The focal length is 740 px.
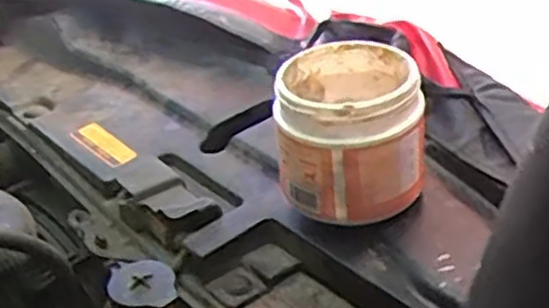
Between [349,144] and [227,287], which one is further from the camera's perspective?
[227,287]

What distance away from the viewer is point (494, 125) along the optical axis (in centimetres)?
52.7

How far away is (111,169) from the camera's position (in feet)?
1.90

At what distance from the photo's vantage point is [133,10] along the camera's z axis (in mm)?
759

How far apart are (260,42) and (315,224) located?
26.8 centimetres

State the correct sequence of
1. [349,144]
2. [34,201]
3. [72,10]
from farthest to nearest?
1. [72,10]
2. [34,201]
3. [349,144]

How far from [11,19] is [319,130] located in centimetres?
49.5

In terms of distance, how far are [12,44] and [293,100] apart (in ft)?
1.48

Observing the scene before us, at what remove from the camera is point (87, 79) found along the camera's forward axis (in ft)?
2.33

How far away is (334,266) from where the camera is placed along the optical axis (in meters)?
0.49

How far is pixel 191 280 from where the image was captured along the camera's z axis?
509mm

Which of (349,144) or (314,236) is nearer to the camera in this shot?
(349,144)

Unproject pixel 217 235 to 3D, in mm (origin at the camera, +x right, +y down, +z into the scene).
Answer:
(-39, 56, 513)

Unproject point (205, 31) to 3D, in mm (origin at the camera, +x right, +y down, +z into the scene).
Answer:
(-67, -120, 722)

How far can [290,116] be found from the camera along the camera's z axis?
18.16 inches

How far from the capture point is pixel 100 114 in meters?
0.67

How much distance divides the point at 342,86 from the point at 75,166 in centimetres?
23.3

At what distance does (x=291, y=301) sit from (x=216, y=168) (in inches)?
5.40

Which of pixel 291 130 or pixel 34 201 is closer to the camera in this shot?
pixel 291 130

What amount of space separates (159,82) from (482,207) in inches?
12.75

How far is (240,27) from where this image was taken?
72.4 centimetres

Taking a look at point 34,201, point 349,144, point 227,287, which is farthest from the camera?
point 34,201

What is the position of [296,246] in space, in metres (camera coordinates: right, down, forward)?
(0.015, 0.063, 0.510)
